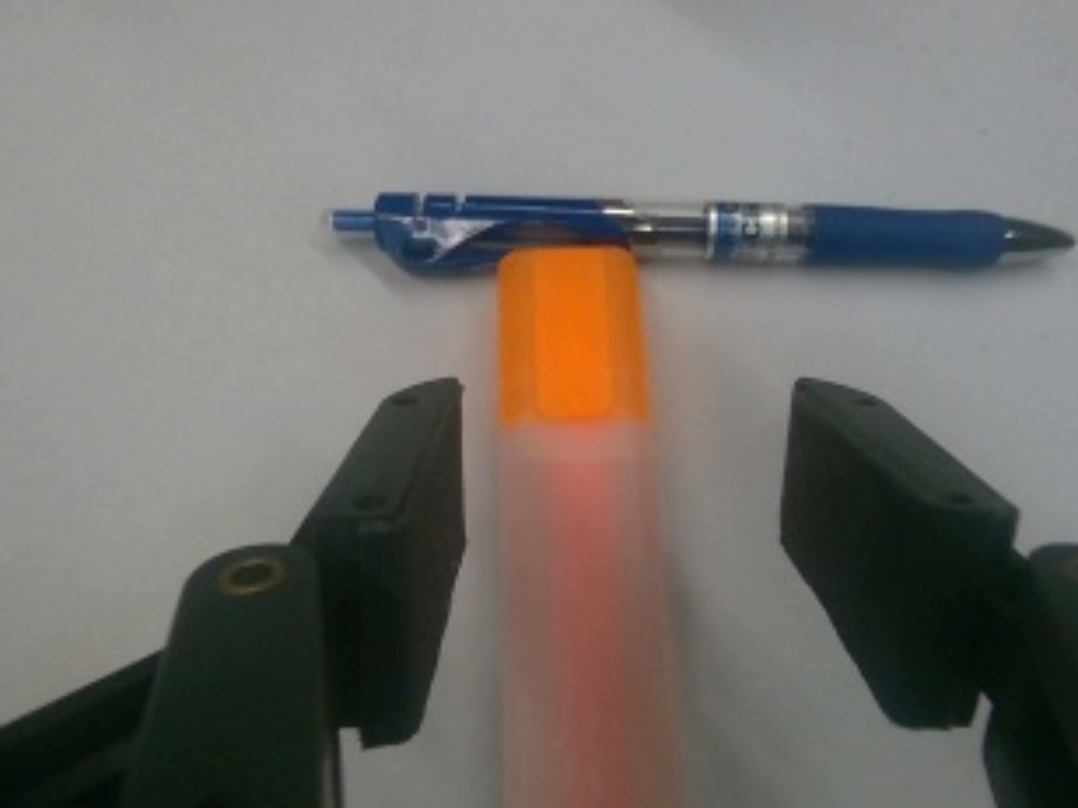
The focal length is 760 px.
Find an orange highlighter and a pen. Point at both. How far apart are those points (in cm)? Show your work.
Orange highlighter: pixel (589, 715), depth ≈ 10.9 cm
Pen: pixel (446, 236), depth ≈ 14.9 cm
Difference in the image plane ≈ 8.1 cm
Depth difference = 14.9 - 10.9 = 4.0 cm
Total distance = √(difference in the image plane² + depth difference²) = √(8.1² + 4.0²) = 9.0 cm
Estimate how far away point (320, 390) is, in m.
0.14
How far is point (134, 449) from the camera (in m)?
0.14
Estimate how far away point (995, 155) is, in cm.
16.8
